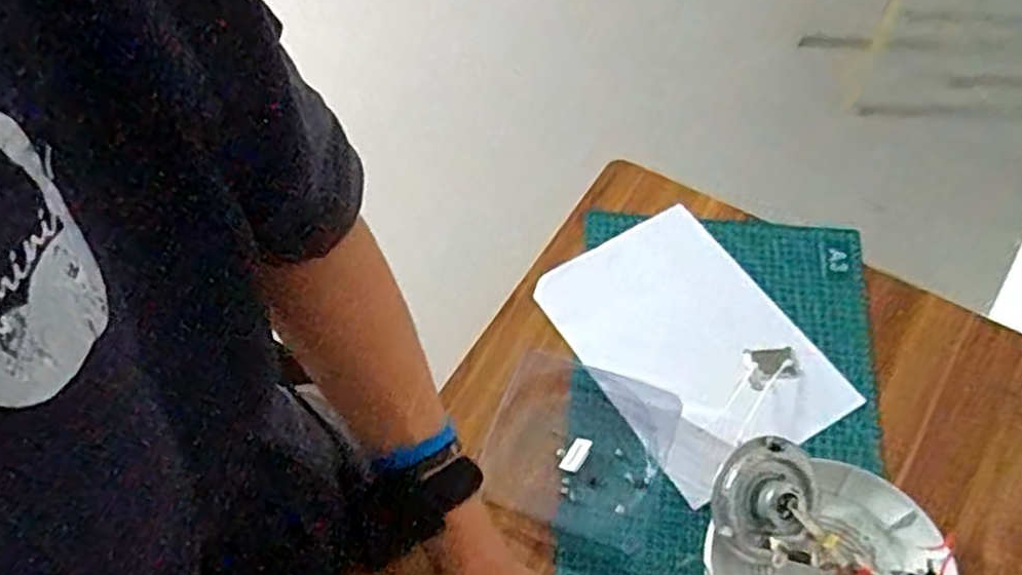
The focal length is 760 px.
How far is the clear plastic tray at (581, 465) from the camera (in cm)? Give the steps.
Edge pixels: (492, 419), (664, 492)
Actual span ≈ 18.0 cm
Span in pixels = sqrt((664 - 492)^2 + (492 - 419)^2) = 187 px
Depth = focal length * actual span / span in pixels = 760 * 18.0 / 187 = 73.2 cm
